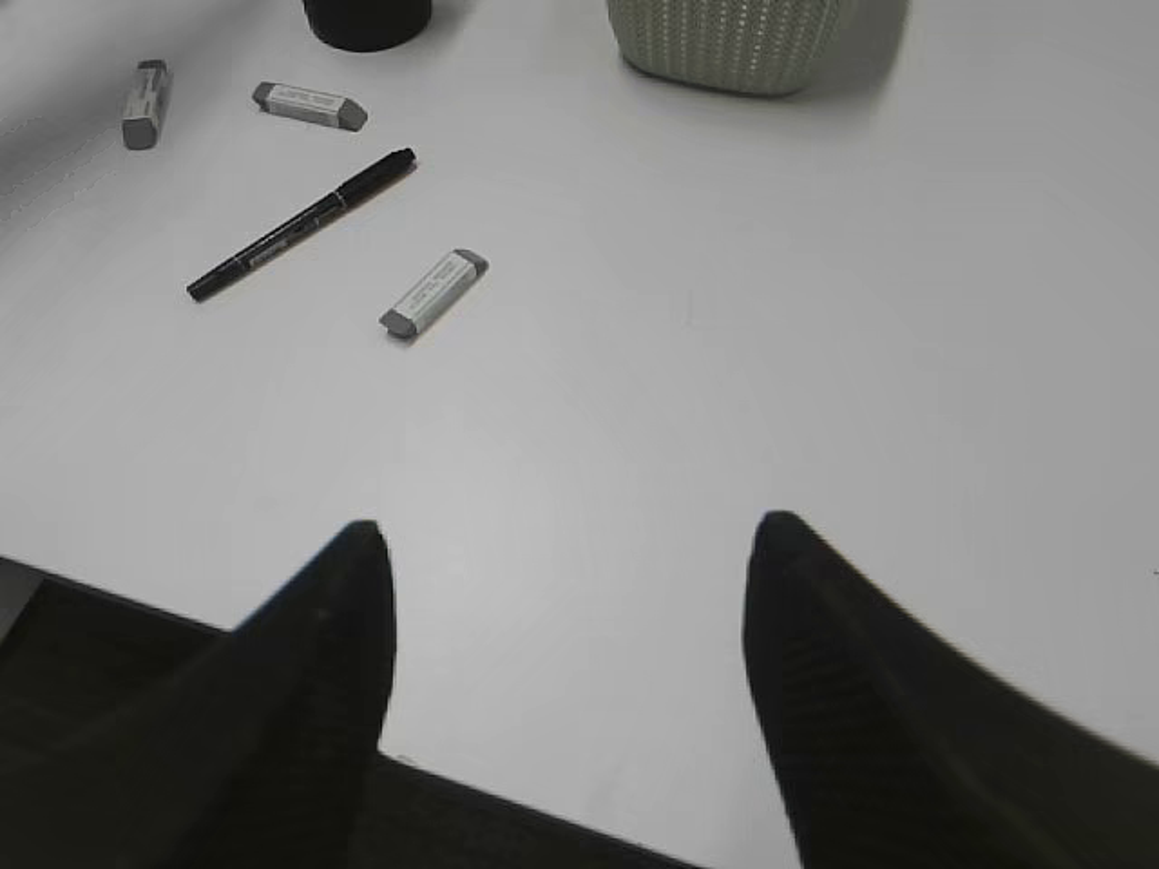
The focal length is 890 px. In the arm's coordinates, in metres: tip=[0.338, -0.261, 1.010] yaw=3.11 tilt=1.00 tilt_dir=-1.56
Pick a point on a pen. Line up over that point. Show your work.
Pen: at (395, 163)
Going straight down, the gripper lands at: (604, 825)
Gap right in the picture ≈ -0.102 m
Gap up in the picture ≈ 0.326 m
Picture right, in the arm's axes = (cos(yaw), sin(yaw)) = (cos(3.11), sin(3.11)) = (-1.000, 0.032)
Picture up, in the arm's axes = (-sin(yaw), cos(yaw)) = (-0.032, -1.000)
Move = gap right × picture right + gap up × picture up = -0.102 × (-1.000, 0.032) + 0.326 × (-0.032, -1.000) = (0.092, -0.329) m
New position = tip + move = (0.338, -0.261) + (0.092, -0.329) = (0.430, -0.590) m
Length of the move = √(0.092² + (-0.329)²) = 0.342 m
Lined up before the move (within 0.02 m)? 0.342 ≥ 0.02, so no
